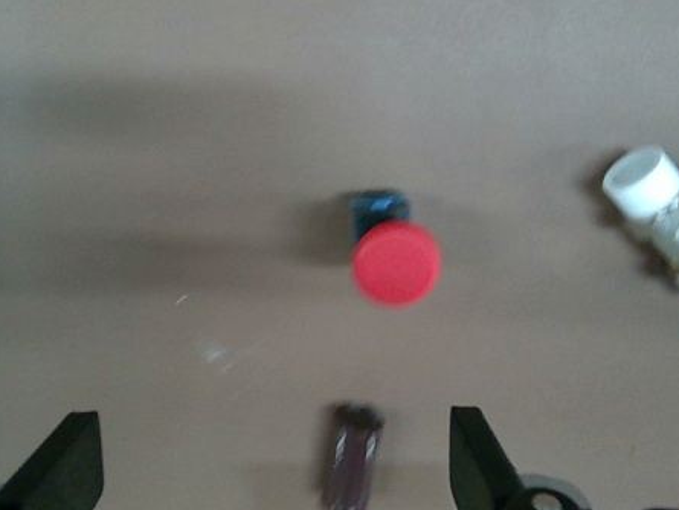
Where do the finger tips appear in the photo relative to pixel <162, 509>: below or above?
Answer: Above
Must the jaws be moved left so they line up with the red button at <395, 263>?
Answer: No
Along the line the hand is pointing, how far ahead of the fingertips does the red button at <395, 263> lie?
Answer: 0.102 m
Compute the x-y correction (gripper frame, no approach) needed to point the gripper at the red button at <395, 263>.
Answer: Right by 0.046 m, up by 0.025 m
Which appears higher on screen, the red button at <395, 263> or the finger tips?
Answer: The red button at <395, 263>
